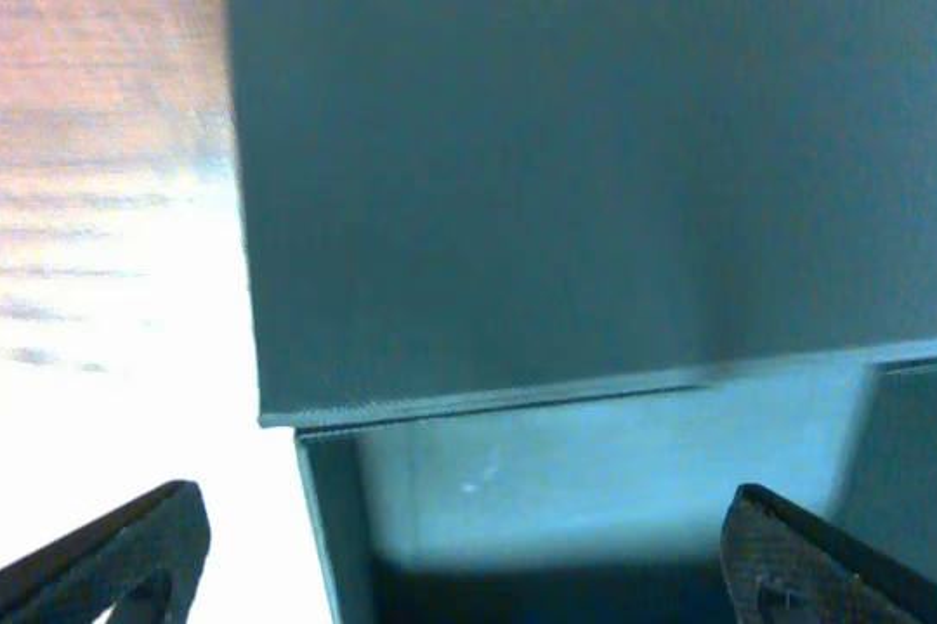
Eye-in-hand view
The lateral shift required before the jaws line up with the lid @ (589, 196) is 0.023m to the right.
Counting only the direction the gripper points, the lid @ (589, 196) is ahead of the jaw tips by 0.026m.
